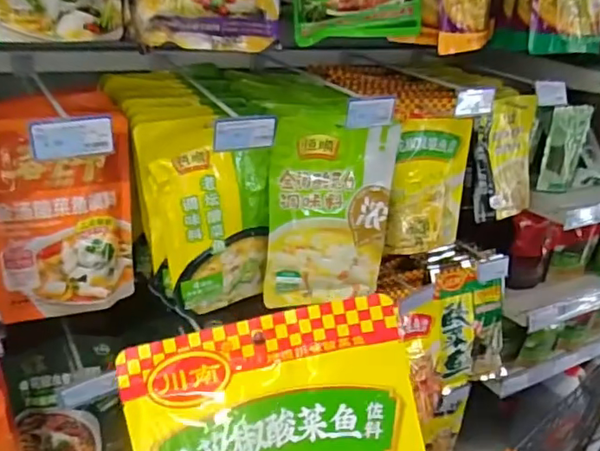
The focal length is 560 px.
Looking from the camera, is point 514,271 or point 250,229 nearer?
point 250,229

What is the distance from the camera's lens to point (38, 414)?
3.036 ft

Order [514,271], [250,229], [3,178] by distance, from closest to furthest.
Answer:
[3,178], [250,229], [514,271]

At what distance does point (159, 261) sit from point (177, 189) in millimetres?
122

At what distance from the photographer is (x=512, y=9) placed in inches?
35.51

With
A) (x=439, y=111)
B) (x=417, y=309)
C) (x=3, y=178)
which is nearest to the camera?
(x=3, y=178)

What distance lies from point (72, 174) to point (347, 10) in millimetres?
421

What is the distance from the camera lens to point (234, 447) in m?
0.349

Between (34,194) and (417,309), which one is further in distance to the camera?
(417,309)

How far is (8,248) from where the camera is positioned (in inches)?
28.30

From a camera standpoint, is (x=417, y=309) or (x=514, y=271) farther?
(x=514, y=271)

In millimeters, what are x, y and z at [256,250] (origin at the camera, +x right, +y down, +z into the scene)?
(-68, 39, 883)

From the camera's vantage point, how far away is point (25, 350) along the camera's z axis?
87.1 cm

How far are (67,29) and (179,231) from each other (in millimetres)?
289

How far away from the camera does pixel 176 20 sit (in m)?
0.641

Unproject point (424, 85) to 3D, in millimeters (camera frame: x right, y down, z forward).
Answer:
(230, -257, 1044)

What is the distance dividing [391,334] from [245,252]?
0.517 m

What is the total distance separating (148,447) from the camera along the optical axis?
35.9 cm

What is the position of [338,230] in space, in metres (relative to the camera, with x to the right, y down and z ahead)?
(0.062, 0.008, 0.896)

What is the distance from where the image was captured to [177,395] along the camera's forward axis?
0.368 meters

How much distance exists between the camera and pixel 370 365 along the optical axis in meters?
0.373

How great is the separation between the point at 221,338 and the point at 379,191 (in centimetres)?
57.5

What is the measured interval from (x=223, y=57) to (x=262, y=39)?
28.6cm
